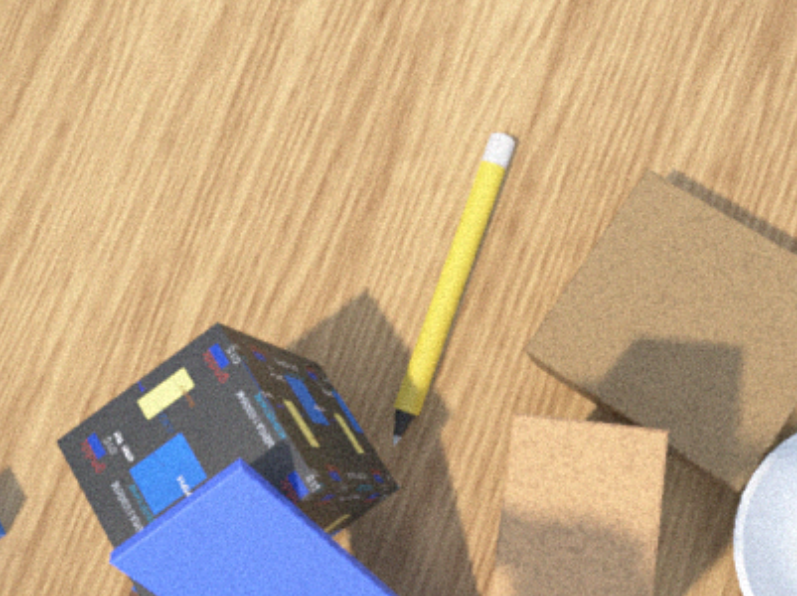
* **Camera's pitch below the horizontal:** 70°
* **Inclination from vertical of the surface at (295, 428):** 1°
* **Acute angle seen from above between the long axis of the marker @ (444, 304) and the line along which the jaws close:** 71°
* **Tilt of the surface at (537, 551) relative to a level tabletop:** 0°
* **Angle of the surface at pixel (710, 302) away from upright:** 90°
